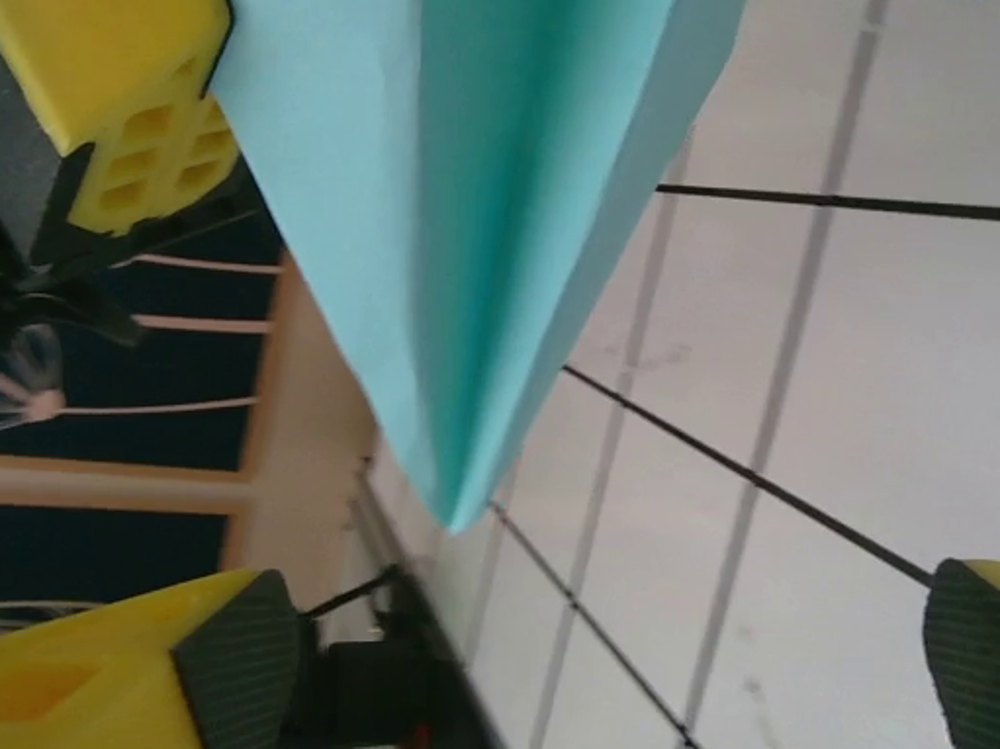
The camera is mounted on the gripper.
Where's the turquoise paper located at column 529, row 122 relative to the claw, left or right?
Left for the turquoise paper located at column 529, row 122.
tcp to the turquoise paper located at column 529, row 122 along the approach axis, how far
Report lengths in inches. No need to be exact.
3 inches along the approach axis.
